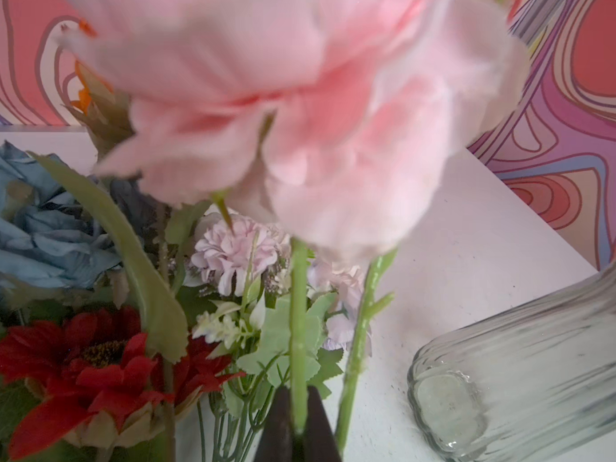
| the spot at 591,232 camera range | 0.573 metres |
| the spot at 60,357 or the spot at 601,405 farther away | The spot at 601,405 |
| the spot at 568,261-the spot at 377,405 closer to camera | The spot at 377,405 |
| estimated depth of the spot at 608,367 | 0.162 metres |
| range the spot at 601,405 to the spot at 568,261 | 0.438 metres |
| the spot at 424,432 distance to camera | 0.252 metres |
